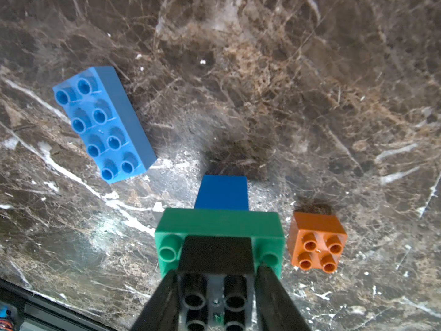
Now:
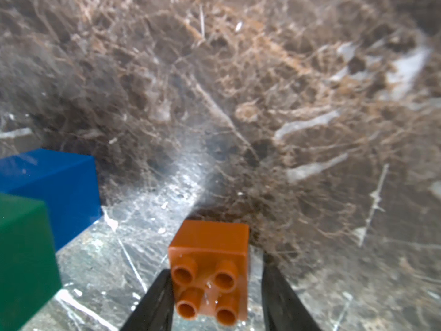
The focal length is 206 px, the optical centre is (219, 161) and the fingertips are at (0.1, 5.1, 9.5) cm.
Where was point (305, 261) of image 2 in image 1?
[384, 229]
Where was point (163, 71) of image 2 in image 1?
[307, 123]
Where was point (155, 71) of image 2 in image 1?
[302, 123]
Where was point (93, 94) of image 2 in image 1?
[253, 138]
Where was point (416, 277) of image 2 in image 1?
out of view
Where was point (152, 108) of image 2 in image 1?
[295, 145]
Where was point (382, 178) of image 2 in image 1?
[438, 179]
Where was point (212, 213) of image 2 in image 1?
[326, 205]
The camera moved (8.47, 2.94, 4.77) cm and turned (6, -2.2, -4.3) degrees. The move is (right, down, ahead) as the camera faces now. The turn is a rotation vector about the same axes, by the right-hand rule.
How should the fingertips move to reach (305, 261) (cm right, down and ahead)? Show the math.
Same point in image 1: (384, 229)
Lens distortion: small
Corrected for the turn = (384, 229) rotated by (-6, 2.2, 4.3) degrees = (399, 270)
Disparity in x = 399 − 305 = 94 px
Pixels from centre = 399 − 219 = 180 px
Depth = (focal length × move right − pixels from centre × move ahead) ÷ disparity = (206 × 8.47 − 180 × 4.77) ÷ 94 = (1744.82 − 858.6) ÷ 94 = 886.22 ÷ 94 = 9.4 cm
Right of the camera ≈ 3.9 cm
Down from the camera ≈ 4.2 cm
From the fingertips = (right, down, depth) − fingertips = (3.9, 4.2, 9.4) − (0.1, 5.1, 9.5) = (3.8, -0.9, -0.1) cm
Would closing now pinch that exact spot? maybe
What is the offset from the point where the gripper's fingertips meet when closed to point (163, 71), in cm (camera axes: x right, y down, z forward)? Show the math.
Same point in image 1: (307, 123)
Lens distortion: small
Corrected for the turn = (307, 123) rotated by (-6, 2.2, 4.3) degrees = (317, 151)
Disparity in x = 317 − 163 = 154 px
Pixels from centre = 317 − 219 = 98 px
Depth = (focal length × move right − pixels from centre × move ahead) ÷ disparity = (206 × 8.47 − 98 × 4.77) ÷ 154 = (1744.82 − 467.46) ÷ 154 = 1277.36 ÷ 154 = 8.3 cm
Right of the camera ≈ -2.3 cm
Down from the camera ≈ -3.4 cm
From the fingertips = (right, down, depth) − fingertips = (-2.3, -3.4, 8.3) − (0.1, 5.1, 9.5) = (-2.4, -8.5, -1.2) cm
Would closing now pinch that exact spot? no
